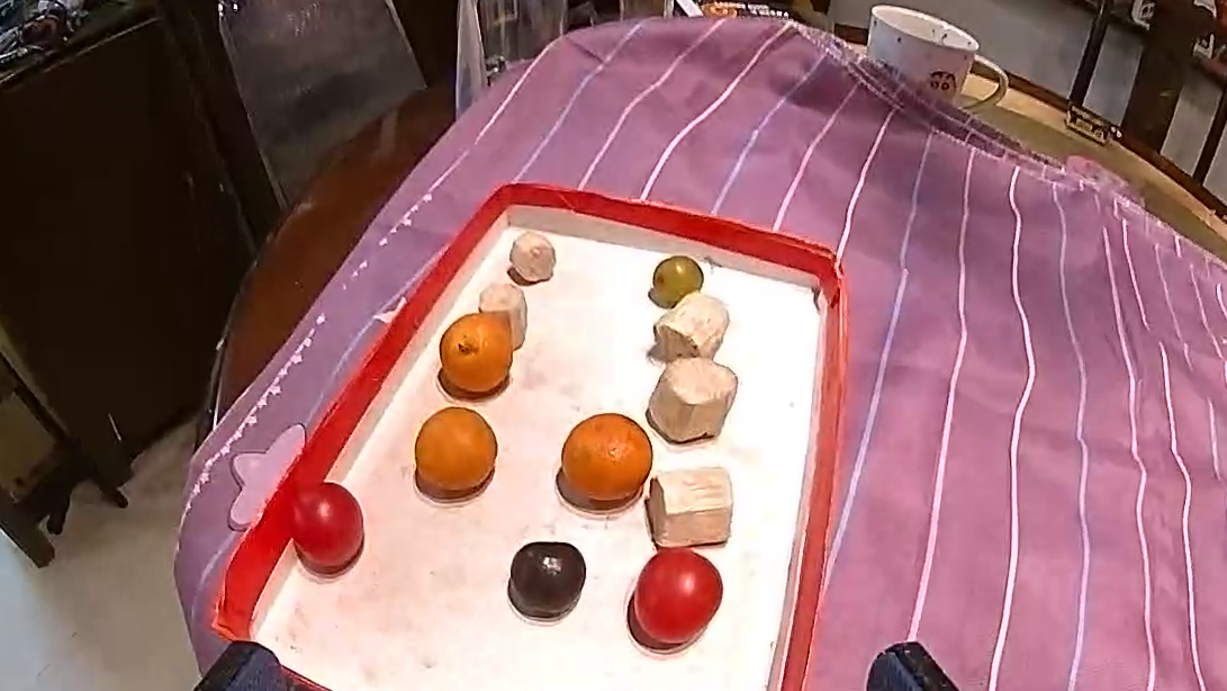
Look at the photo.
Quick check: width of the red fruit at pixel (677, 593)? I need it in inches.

1 inch

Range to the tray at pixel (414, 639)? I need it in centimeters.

25 centimeters

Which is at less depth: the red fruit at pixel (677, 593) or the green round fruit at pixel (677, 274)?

The red fruit

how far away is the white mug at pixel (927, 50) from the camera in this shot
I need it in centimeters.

45 centimeters

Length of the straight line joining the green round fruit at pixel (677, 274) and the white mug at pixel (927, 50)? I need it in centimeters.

35 centimeters

